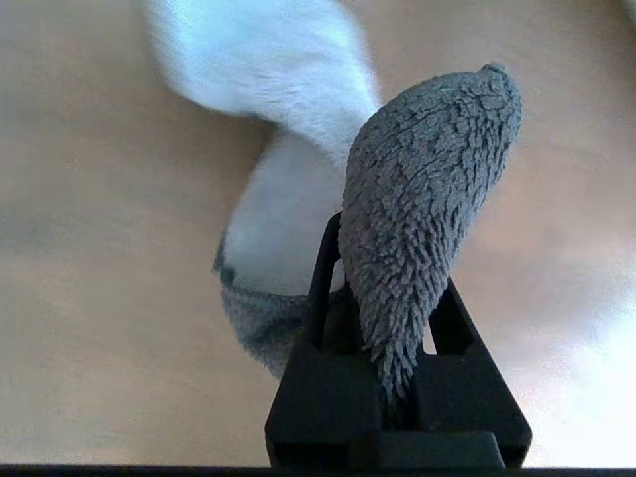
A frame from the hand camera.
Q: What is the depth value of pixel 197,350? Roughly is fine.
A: about 26 centimeters
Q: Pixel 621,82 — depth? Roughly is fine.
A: about 30 centimeters
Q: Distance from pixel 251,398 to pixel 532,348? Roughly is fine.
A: about 26 centimeters
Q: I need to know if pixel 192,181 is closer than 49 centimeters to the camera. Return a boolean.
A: true
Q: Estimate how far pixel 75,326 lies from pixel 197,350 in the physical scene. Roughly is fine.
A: about 7 centimeters
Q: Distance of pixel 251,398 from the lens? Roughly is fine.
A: about 29 centimeters
